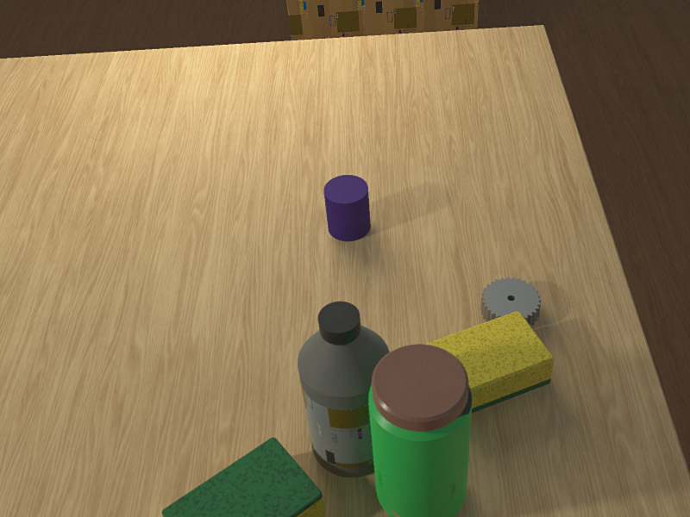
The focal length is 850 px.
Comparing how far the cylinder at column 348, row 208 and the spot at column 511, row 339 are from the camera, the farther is the cylinder at column 348, row 208.
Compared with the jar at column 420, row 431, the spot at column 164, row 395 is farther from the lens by 19.9 centimetres.
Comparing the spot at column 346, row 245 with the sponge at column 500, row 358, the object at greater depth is the spot at column 346, row 245.
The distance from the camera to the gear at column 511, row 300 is 79.4 centimetres.
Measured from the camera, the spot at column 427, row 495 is 61.0 centimetres away.
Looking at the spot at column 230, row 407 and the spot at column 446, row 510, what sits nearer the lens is the spot at column 446, row 510.
